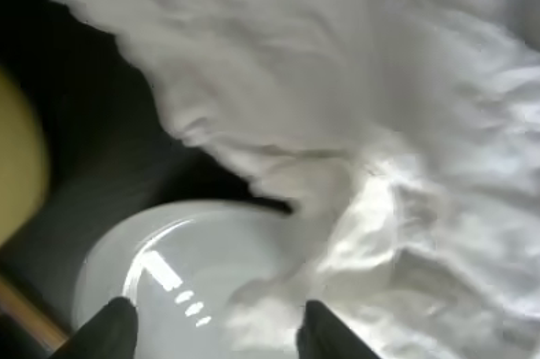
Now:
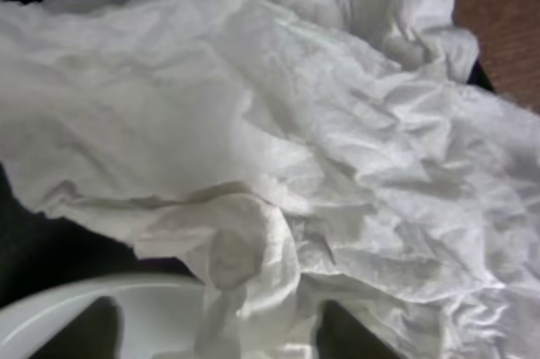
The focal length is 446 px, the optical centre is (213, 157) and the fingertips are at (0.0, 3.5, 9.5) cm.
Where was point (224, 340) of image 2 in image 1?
[296, 286]
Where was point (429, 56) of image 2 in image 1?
out of view
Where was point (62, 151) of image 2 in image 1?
[200, 92]
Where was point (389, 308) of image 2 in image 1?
[479, 310]
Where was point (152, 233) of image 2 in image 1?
[269, 176]
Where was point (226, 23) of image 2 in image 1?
[328, 2]
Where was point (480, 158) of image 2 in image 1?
out of view
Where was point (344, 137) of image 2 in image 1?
[432, 132]
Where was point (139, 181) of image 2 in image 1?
[260, 130]
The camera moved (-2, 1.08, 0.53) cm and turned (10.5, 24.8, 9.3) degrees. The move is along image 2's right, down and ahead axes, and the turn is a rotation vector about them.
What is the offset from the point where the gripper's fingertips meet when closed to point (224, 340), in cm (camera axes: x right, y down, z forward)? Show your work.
Match in image 1: (296, 286)
Lens distortion: small
Corrected for the turn = (296, 286) rotated by (-10.5, -24.8, -9.3) degrees = (128, 382)
Parallax in x = 128 - 224 = -96 px
Pixels from centre = 128 - 213 = -85 px
Depth = (focal length × move right - pixels from centre × move ahead) / parallax = (446 × (-2) - (-85) × 0.53) / (-96) = (-892 - (-45.05)) / (-96) = -846.95 / (-96) = 8.8 cm
Right of the camera = (x - centre x) × depth / focal length = (224 - 213) × 8.8 / 446 = 0.2 cm
Down from the camera = (y - centre y) × depth / focal length = (340 - 157) × 8.8 / 446 = 3.6 cm
Offset = (right, down, depth) - fingertips = (0.2, 3.6, 8.8) - (0.0, 3.5, 9.5) = (0.2, 0.1, -0.7) cm
Between the fingers? yes
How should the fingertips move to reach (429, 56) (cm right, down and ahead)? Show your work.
Match in image 1: out of view, so can't triangulate
Depth by eye ≈ 9.7 cm
Right of the camera = (x - centre x) × depth / focal length = (429 - 213) × 9.7 / 446 = 4.7 cm
Down from the camera = (y - centre y) × depth / focal length = (56 - 157) × 9.7 / 446 = -2.2 cm
Offset = (right, down, depth) - fingertips = (4.7, -2.2, 9.7) - (0.0, 3.5, 9.5) = (4.7, -5.7, 0.2) cm
Between the fingers? no
